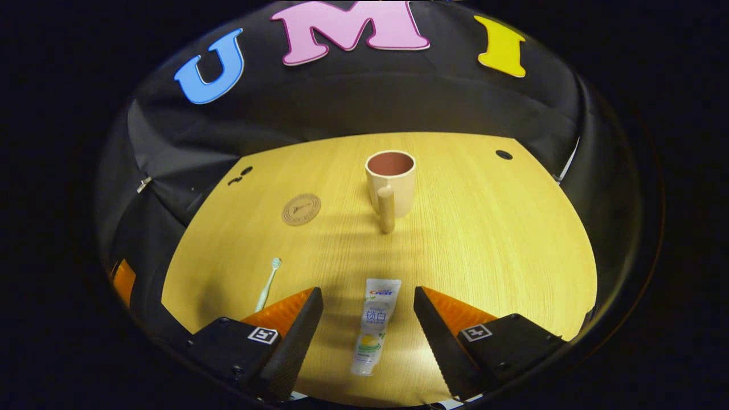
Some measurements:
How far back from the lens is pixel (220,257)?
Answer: 31.6 cm
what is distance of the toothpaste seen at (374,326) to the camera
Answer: 19.5 cm
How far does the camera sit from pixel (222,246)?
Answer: 33.7 cm
